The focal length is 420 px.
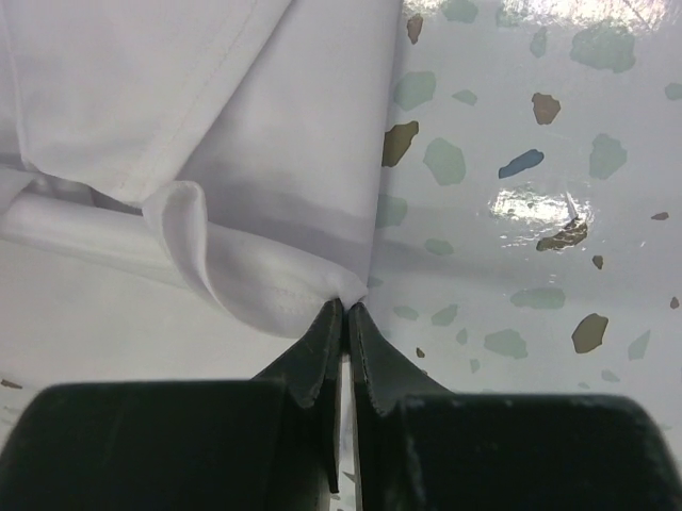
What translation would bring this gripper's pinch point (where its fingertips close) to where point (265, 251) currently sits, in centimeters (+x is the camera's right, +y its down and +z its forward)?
(-2.8, -2.2, 0.1)

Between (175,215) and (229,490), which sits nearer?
(229,490)

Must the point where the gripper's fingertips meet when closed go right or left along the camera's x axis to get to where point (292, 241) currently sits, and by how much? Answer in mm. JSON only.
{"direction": "left", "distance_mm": 23}

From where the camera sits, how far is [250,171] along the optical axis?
16.8cm

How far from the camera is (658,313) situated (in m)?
0.165

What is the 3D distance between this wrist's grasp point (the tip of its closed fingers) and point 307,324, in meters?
0.021

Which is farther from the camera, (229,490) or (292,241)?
(292,241)

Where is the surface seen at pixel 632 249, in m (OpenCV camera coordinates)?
(0.106, -0.005, 0.156)

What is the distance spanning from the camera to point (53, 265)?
20.7 centimetres

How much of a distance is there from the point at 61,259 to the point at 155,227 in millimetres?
94

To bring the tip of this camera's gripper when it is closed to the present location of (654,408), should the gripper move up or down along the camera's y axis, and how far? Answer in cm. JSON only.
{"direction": "down", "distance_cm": 4.7}

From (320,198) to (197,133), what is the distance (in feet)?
0.168

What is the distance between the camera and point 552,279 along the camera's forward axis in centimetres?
16.8

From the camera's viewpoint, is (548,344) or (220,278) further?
(548,344)

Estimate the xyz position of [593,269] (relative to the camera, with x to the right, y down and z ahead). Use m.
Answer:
(0.095, 0.003, 0.163)

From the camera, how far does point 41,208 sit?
16.2 centimetres

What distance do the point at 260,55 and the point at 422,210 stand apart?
82 mm

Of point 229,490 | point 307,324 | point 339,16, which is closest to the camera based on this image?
point 229,490

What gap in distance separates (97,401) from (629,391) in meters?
0.214

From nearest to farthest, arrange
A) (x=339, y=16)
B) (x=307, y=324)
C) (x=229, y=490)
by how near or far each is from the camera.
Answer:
(x=229, y=490), (x=339, y=16), (x=307, y=324)

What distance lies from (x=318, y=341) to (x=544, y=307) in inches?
4.46

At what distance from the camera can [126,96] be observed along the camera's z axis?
0.500ft

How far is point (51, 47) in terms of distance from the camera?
0.151m

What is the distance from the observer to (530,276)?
17.0 centimetres

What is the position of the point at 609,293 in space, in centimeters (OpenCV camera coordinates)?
(10.3, 1.2, 16.6)

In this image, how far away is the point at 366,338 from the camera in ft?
0.352

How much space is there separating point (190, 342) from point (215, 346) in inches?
0.57
